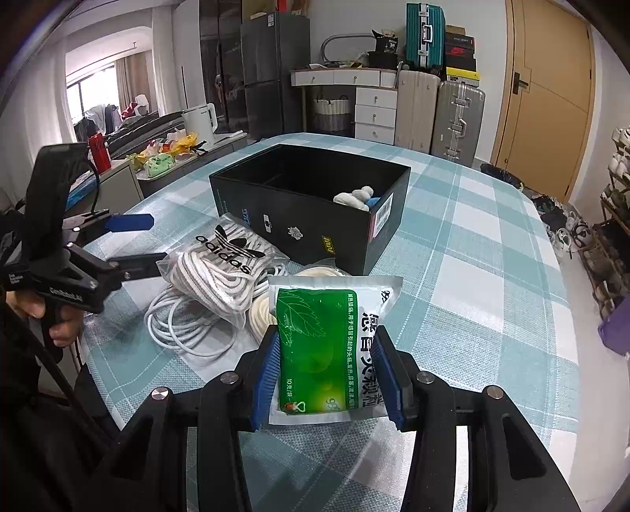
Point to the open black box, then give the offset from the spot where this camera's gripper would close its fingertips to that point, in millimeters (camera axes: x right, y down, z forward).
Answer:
(315,213), offset (-10, -81, 49)

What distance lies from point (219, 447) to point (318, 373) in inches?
2.56

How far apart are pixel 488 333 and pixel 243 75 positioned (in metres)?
2.823

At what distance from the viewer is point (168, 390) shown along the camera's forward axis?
0.064 m

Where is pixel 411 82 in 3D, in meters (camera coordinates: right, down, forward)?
(0.611, -1.375, 1.264)

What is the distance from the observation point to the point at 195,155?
84.0 cm

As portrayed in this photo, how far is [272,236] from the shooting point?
22.2 cm

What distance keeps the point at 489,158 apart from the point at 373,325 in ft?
7.886

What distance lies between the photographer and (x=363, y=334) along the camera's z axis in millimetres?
110

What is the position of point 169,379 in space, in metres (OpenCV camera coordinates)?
(-0.118, 0.079, 0.140)

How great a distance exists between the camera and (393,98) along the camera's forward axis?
143.6cm

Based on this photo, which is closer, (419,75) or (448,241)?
(448,241)

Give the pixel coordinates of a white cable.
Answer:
(185,323)

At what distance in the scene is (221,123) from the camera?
98.65 inches

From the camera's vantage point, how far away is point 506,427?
48 millimetres

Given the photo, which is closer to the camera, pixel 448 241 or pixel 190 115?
pixel 448 241

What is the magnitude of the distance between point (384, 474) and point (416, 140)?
1.974 metres

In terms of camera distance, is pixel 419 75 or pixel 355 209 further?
pixel 419 75

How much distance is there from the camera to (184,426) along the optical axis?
0.199 feet
